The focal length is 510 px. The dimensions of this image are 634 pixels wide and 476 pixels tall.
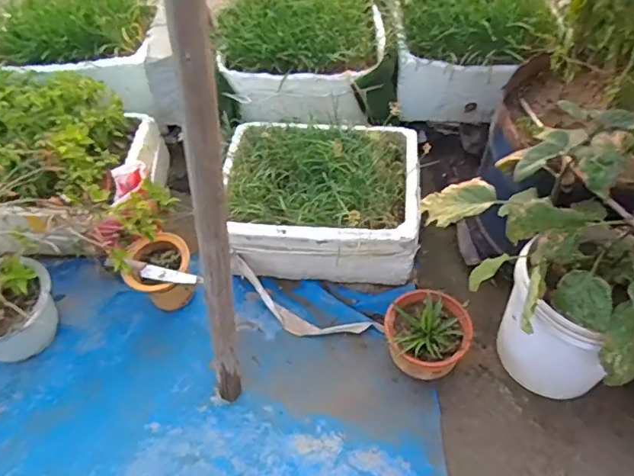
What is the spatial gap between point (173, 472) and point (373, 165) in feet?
3.079

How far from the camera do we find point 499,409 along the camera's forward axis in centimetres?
128.8

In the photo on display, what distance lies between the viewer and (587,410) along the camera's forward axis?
1.258m

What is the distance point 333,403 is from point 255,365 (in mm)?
251

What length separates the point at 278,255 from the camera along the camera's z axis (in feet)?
4.659

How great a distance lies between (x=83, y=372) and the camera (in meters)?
1.409

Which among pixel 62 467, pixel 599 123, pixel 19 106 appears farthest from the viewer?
pixel 19 106

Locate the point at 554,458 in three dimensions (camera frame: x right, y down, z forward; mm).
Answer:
(569, 527, 1212)

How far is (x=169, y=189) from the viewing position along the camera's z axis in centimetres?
167.9

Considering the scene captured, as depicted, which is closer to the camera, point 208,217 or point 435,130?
point 208,217

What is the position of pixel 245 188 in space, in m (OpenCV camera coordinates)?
(-0.194, -0.136, 1.388)

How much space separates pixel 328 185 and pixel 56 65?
95.5cm

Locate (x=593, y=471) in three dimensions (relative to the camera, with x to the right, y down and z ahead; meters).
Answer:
(0.650, 0.548, 1.184)

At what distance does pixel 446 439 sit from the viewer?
1.242 metres

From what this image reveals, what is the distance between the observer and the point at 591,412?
1.255 m

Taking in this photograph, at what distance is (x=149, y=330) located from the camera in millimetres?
1477

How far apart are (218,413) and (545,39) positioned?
136.5cm

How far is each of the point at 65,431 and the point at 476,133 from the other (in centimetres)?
153.5

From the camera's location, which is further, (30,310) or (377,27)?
(377,27)

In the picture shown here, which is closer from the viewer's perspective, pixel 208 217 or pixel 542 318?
pixel 208 217

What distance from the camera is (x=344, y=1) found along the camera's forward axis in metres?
1.603

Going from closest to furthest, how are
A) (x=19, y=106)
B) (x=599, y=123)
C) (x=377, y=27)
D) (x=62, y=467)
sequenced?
(x=599, y=123), (x=62, y=467), (x=19, y=106), (x=377, y=27)

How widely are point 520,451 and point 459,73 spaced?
1086mm
